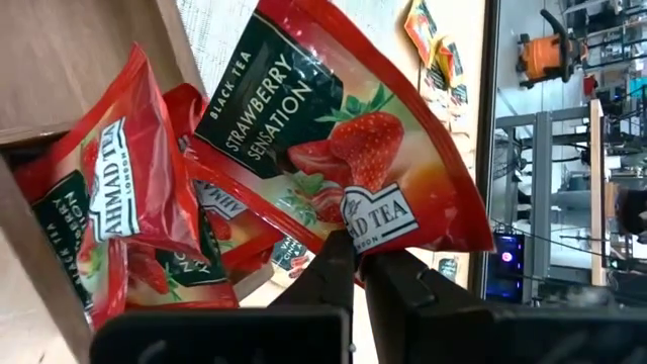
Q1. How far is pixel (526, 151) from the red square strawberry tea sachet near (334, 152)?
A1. 3.056 meters

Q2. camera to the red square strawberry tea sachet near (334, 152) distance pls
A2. 0.091 meters

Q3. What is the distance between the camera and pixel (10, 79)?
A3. 0.130 meters

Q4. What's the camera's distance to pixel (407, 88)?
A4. 0.081 meters

